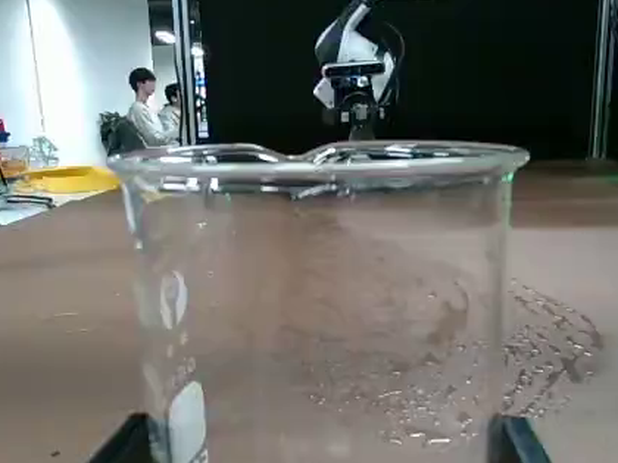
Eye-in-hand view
Input: Depth estimate for the point at (x=496, y=159), please. Measure in cm.
Output: 13.6 cm
Input: Tell which is farther away: the point at (x=592, y=388) or the point at (x=243, y=52).
Output: the point at (x=243, y=52)
Input: How big is the depth gap between the point at (x=215, y=0) and the point at (x=281, y=399) (cm)?
Output: 141.7 cm
